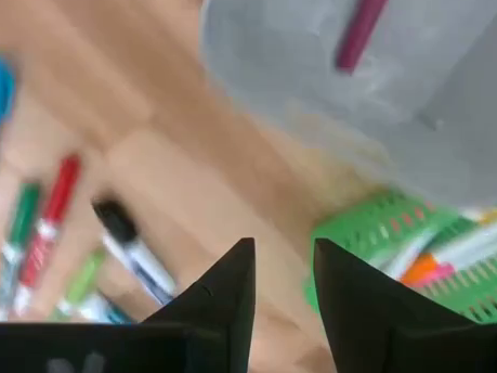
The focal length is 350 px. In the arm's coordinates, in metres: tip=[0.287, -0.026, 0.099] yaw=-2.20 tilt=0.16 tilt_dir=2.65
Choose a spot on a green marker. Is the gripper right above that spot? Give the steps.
Green marker: pixel (13, 254)
Spot straight below the gripper: (265, 129)
Offset right in the image ~ -0.163 m
Offset up in the image ~ -0.078 m
Image right, in the arm's axes = (cos(yaw), sin(yaw)) = (cos(-2.20), sin(-2.20)) = (-0.589, -0.808)
Image up, in the arm's axes = (-sin(yaw), cos(yaw)) = (0.808, -0.589)
Move = offset right * image right + offset up * image up = -0.163 * (-0.589, -0.808) + (-0.078) * (0.808, -0.589) = (0.033, 0.178) m
Goal = tip + move = (0.287, -0.026) + (0.033, 0.178) = (0.320, 0.152) m
Distance to move = sqrt(0.033**2 + 0.178**2) = 0.181 m
Lined up (within 0.02 m)? 0.181 >= 0.02, so no
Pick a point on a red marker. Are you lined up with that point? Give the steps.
Red marker: pixel (49, 223)
Spot straight below the gripper: (265, 129)
Offset right in the image ~ -0.135 m
Offset up in the image ~ -0.056 m
Image right, in the arm's axes = (cos(yaw), sin(yaw)) = (cos(-2.20), sin(-2.20)) = (-0.589, -0.808)
Image up, in the arm's axes = (-sin(yaw), cos(yaw)) = (0.808, -0.589)
Move = offset right * image right + offset up * image up = -0.135 * (-0.589, -0.808) + (-0.056) * (0.808, -0.589) = (0.034, 0.142) m
Goal = tip + move = (0.287, -0.026) + (0.034, 0.142) = (0.321, 0.116) m
Distance to move = sqrt(0.034**2 + 0.142**2) = 0.146 m
Lined up (within 0.02 m)? 0.146 >= 0.02, so no
